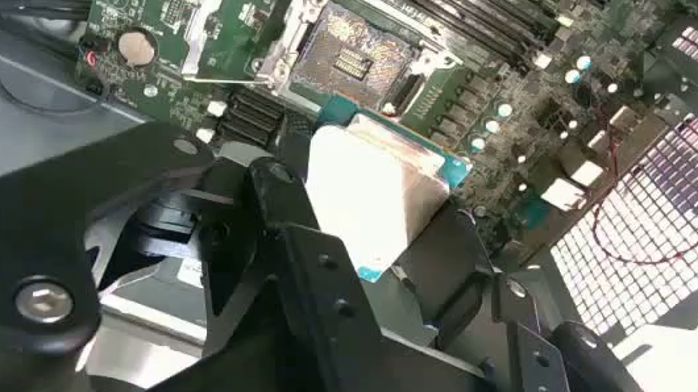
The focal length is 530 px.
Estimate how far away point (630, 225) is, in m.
0.28
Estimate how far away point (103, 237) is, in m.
0.08
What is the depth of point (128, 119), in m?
0.32
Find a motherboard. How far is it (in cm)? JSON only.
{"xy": [489, 21], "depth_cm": 28.6}
